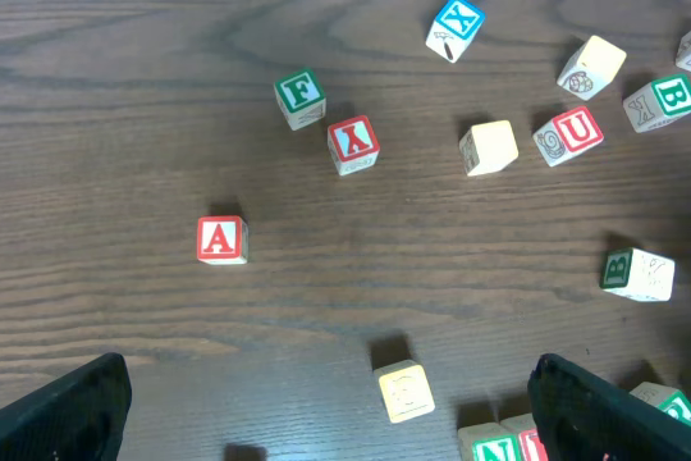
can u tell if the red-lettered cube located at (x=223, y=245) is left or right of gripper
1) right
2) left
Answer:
2
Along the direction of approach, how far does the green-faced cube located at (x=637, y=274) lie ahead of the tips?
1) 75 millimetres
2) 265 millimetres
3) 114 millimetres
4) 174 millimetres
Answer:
4
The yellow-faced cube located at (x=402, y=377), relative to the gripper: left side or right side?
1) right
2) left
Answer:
1
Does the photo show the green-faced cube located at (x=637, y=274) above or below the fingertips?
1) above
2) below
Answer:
1
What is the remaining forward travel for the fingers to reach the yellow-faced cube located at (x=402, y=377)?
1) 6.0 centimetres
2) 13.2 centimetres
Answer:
2
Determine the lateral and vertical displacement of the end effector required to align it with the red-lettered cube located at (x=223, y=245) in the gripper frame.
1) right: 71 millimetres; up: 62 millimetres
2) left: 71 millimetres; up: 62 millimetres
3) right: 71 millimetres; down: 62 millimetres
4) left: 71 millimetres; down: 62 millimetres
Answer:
4
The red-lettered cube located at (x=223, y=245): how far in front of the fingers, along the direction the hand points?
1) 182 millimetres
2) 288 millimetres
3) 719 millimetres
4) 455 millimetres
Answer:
1
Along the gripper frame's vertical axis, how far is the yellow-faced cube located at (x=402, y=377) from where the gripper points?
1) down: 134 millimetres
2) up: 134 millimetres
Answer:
1
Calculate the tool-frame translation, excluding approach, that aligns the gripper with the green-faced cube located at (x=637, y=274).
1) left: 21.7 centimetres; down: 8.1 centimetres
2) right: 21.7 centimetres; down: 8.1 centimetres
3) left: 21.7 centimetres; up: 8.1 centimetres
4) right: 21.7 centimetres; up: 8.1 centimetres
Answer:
2
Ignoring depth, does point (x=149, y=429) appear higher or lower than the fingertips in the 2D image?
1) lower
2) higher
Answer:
1
